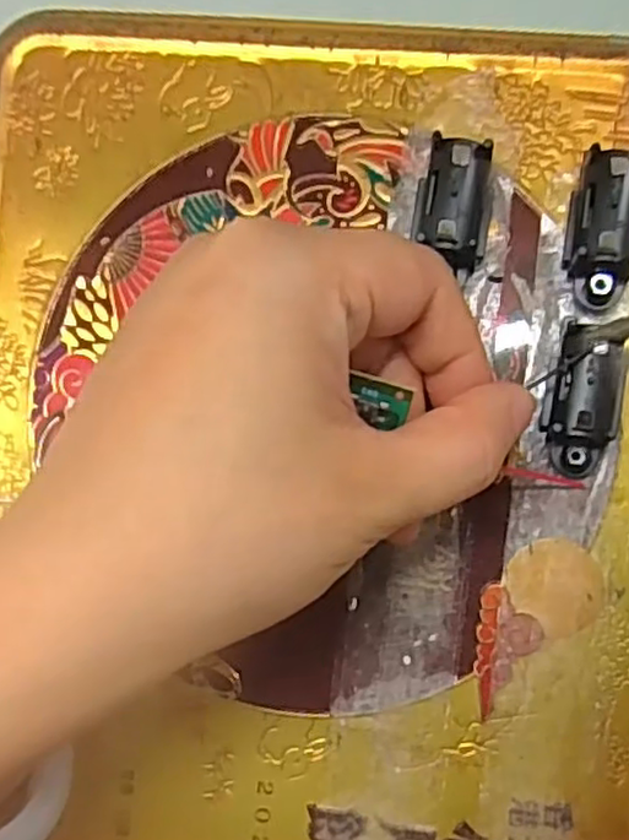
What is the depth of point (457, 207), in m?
0.179
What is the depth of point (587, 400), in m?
0.179
